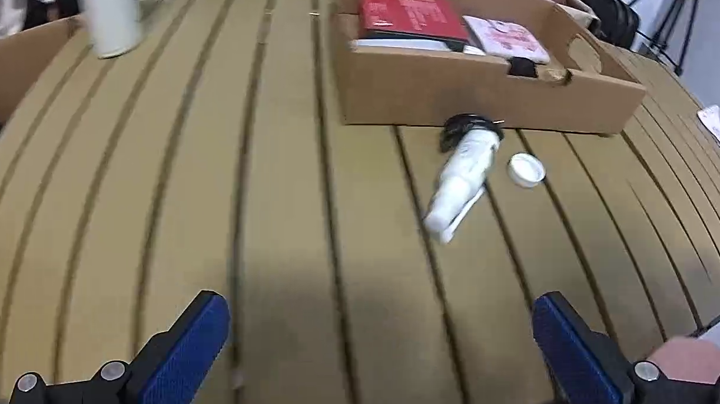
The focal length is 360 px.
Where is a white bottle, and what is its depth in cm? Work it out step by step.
Position in the image: (465, 169)
Endpoints: (441, 172), (478, 190)
Size in the image = sqrt((478 - 441)^2 + (190 - 172)^2) = 41 px
Physical size ≈ 2.8 cm
Distance from the camera = focal length * physical size / size in the image = 360 * 2.8 / 41 = 24.6 cm
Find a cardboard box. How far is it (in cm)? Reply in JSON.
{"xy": [413, 87], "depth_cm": 25.9}
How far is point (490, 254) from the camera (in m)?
0.23
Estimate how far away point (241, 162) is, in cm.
24.1
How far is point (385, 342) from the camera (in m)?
0.18
